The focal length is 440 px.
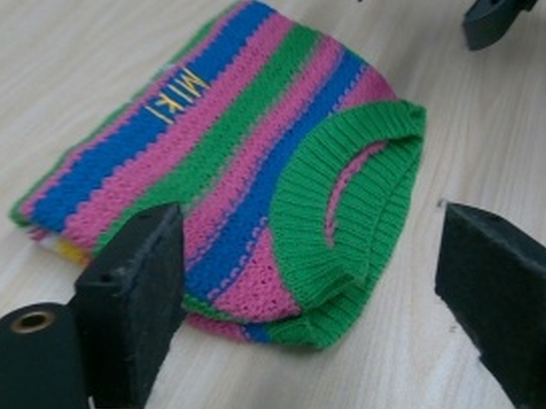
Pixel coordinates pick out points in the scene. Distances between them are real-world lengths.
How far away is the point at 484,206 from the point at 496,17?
8.7cm

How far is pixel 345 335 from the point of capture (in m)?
0.17

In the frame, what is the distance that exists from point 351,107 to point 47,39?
18.0cm

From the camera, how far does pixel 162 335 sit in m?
0.09

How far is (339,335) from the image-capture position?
6.37 inches

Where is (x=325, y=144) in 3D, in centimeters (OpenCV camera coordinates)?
(2.4, -2.8, 20.1)

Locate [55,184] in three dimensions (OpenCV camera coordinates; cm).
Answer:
(-8.2, -0.8, 16.4)

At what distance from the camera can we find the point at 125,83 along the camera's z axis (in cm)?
23.6

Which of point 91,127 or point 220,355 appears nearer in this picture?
point 220,355

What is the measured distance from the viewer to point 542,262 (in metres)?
0.07

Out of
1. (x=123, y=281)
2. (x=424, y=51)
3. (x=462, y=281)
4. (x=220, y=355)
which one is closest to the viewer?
(x=123, y=281)

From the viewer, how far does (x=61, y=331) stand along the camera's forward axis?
64 mm

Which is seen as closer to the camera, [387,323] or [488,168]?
[387,323]

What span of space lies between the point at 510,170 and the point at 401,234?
76mm

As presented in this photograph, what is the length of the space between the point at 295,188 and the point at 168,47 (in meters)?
0.13

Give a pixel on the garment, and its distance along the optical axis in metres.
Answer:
[250,176], 0.188 metres

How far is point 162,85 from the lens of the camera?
19.9 cm

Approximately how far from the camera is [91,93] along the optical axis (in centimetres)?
23.0
